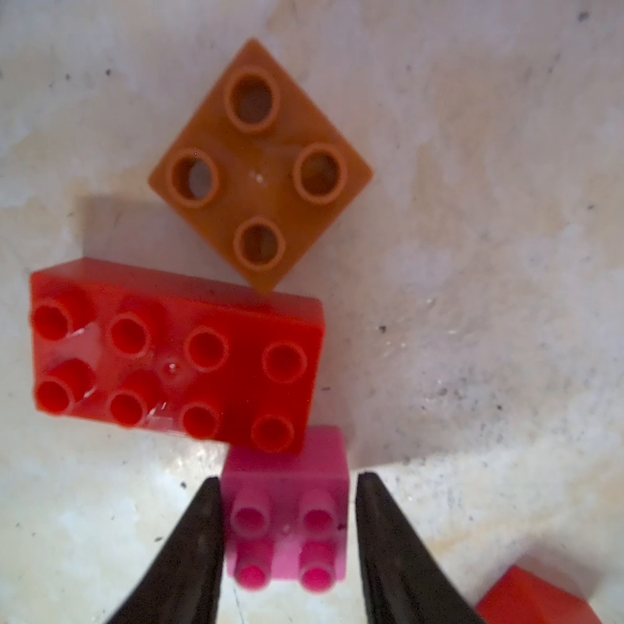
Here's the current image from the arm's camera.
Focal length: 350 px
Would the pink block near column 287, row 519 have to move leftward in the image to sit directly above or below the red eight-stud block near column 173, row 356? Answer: Yes
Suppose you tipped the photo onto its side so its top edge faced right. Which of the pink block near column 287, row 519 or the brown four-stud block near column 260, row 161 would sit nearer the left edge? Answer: The pink block
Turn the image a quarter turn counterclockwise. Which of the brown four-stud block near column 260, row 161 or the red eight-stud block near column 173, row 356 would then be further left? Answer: The brown four-stud block
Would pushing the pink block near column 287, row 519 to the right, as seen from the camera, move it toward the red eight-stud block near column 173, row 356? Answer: No
